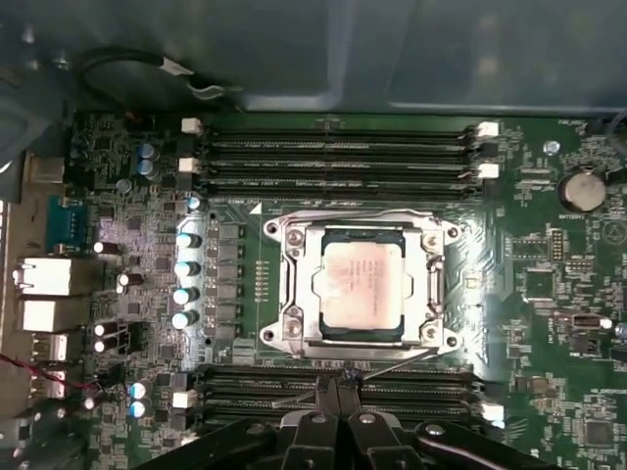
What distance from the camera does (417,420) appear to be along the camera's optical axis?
194mm

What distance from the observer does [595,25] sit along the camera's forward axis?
13.2 centimetres

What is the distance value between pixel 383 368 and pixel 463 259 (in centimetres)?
7.0

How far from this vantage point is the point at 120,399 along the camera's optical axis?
204 millimetres

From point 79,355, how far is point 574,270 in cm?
26.4

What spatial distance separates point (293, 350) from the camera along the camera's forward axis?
20.2 centimetres

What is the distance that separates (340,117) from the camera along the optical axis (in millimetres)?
209

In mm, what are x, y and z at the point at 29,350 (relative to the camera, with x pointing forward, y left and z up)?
(189, 139, -54)

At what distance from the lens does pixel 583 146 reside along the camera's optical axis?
0.205 metres

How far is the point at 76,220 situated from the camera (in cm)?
20.7

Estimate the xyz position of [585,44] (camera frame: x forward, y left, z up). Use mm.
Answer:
(143, -101, 73)

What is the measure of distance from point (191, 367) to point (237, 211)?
0.282 ft

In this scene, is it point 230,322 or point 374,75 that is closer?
point 374,75

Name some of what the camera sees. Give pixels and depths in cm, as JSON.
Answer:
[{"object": "thin retention lever", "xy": [397, 365], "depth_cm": 19.9}, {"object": "cpu", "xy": [362, 288], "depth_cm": 19.6}]

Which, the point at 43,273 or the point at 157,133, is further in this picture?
the point at 157,133

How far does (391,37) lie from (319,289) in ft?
0.384

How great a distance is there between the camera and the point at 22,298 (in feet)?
0.591
